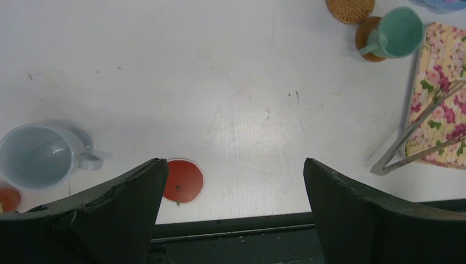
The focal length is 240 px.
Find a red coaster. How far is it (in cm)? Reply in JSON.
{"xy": [185, 181], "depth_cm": 42.9}
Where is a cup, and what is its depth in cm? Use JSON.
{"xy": [395, 38], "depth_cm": 45.8}
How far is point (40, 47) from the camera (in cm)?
37.4
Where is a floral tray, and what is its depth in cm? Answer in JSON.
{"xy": [442, 59], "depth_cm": 51.2}
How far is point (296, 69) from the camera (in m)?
0.455
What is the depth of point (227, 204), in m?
0.446
